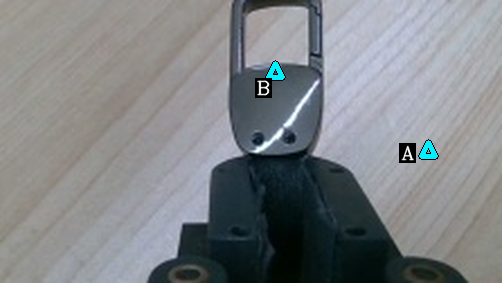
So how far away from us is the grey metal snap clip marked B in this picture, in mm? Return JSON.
{"value_mm": 120}
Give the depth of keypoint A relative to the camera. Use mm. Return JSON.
{"value_mm": 173}
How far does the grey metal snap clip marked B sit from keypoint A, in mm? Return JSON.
{"value_mm": 80}
